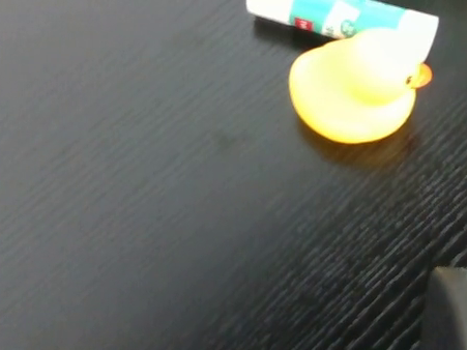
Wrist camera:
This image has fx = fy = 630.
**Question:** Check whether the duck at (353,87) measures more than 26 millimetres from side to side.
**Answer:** yes

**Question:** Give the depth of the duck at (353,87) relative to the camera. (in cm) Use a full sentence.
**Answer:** The distance from the camera to the duck at (353,87) is 22.9 centimetres.

